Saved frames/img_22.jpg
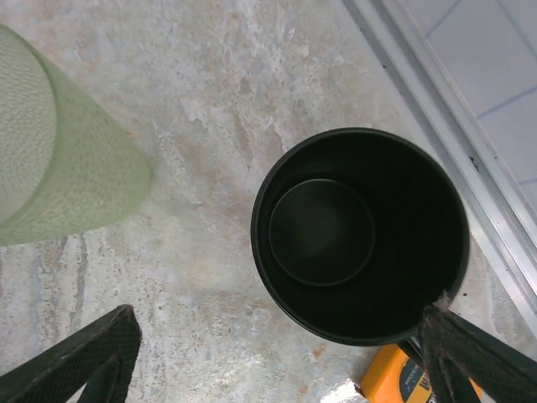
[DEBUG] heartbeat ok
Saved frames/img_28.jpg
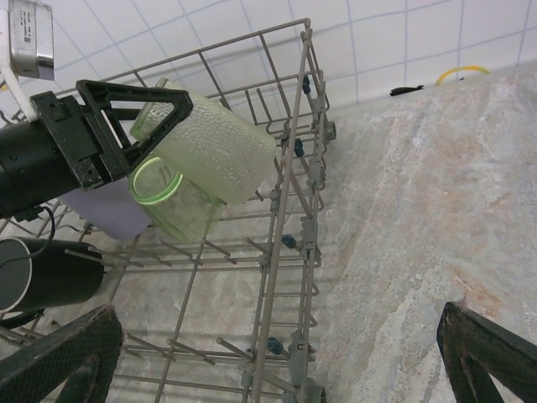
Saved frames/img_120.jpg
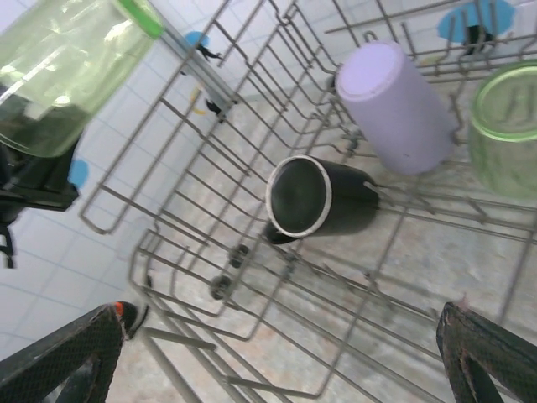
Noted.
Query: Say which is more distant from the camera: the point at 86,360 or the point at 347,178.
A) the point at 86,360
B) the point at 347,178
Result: B
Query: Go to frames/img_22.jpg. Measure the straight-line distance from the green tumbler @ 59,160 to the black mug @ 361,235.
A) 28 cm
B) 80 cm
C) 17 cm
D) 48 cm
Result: C
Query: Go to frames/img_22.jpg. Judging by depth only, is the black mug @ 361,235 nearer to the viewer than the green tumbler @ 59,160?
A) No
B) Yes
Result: A
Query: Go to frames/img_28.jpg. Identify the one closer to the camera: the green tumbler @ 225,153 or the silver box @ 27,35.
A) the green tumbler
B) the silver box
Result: B
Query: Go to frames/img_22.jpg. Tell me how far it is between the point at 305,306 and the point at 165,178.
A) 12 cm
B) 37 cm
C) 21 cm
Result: A
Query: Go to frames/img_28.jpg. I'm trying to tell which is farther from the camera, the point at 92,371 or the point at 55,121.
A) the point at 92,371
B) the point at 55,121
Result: B
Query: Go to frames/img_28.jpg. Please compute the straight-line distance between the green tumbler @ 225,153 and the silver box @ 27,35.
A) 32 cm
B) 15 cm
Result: B
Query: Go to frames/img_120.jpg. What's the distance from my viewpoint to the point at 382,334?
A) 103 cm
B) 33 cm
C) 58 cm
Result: B
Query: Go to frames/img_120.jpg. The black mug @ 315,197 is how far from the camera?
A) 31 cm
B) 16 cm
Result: A
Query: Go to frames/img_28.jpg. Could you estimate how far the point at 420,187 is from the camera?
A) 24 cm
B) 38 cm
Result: B
